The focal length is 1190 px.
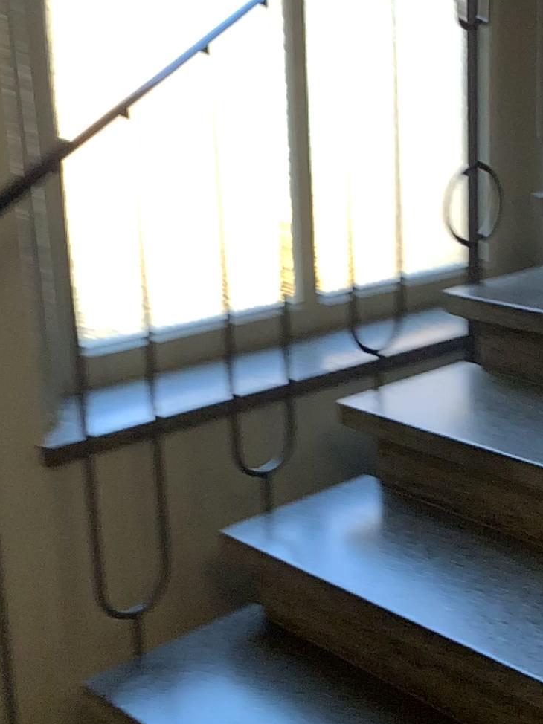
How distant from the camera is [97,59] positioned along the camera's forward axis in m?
2.40

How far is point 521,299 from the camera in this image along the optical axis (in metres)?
2.36

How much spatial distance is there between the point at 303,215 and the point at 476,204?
470mm

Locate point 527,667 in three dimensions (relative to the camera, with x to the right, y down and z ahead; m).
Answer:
(0.36, 0.43, 1.69)

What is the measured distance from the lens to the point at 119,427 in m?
2.18

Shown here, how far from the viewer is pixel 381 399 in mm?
2268

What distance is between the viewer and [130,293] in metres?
2.57

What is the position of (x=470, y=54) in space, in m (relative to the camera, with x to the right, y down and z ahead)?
(0.50, -0.78, 2.97)

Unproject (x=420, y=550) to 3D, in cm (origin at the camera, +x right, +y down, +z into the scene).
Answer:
(26, 33, 211)

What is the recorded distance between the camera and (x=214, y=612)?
99.8 inches

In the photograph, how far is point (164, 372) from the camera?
2.57 metres

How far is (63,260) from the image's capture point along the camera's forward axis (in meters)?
2.22

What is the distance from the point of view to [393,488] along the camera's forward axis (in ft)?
7.59
